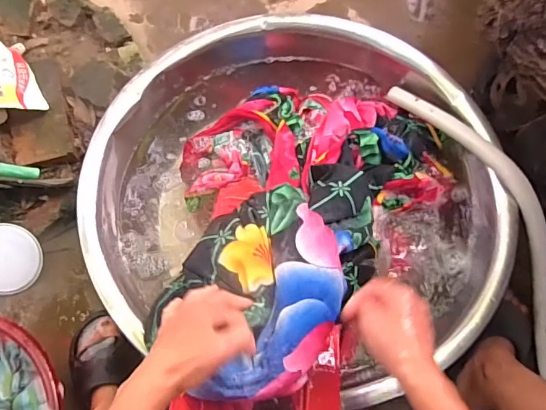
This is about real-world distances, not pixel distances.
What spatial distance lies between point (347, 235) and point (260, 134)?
0.260m

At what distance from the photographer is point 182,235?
27.65 inches

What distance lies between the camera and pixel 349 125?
2.440 ft

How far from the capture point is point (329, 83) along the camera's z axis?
2.679 feet

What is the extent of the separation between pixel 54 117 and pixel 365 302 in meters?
0.671

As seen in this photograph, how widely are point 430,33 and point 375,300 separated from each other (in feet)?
2.487

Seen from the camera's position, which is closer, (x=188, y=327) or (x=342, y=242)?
(x=188, y=327)

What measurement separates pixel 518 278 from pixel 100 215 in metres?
0.688

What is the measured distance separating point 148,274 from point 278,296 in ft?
0.859

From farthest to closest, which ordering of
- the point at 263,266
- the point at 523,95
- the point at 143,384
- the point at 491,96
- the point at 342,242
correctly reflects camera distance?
the point at 491,96
the point at 523,95
the point at 342,242
the point at 263,266
the point at 143,384

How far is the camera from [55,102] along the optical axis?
83.2 cm

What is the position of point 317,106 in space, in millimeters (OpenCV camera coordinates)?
(78, -176, 794)

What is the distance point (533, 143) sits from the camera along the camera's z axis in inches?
30.90

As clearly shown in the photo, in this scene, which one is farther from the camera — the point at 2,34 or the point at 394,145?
the point at 2,34

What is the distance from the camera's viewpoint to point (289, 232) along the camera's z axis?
0.540 m

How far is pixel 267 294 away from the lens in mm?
505

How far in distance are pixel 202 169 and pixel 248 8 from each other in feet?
1.578

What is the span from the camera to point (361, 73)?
32.11 inches

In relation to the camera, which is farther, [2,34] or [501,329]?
[2,34]

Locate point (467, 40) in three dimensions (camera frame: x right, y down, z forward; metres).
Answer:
(0.414, -0.352, 0.983)

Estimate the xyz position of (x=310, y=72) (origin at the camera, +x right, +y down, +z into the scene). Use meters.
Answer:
(0.068, -0.244, 0.825)

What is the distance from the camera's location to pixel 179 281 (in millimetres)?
567

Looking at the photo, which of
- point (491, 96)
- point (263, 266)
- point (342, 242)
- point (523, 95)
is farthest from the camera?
point (491, 96)
